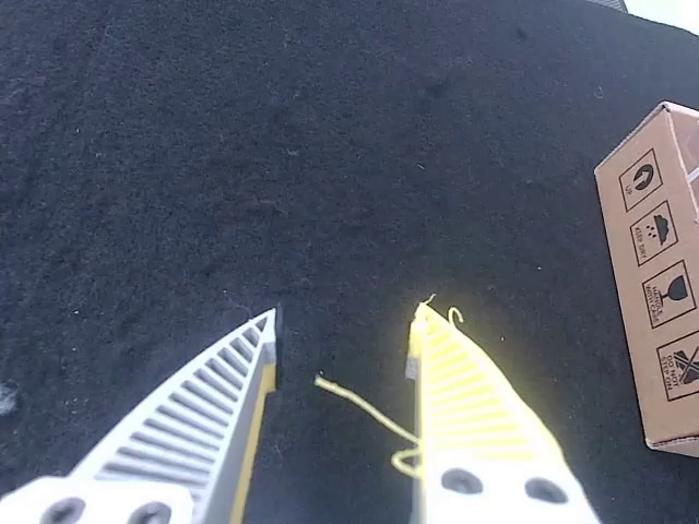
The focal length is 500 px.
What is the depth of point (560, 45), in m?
0.34
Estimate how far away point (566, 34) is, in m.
0.35
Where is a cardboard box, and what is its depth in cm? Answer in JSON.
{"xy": [661, 272], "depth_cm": 21.8}
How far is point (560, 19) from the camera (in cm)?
35.7
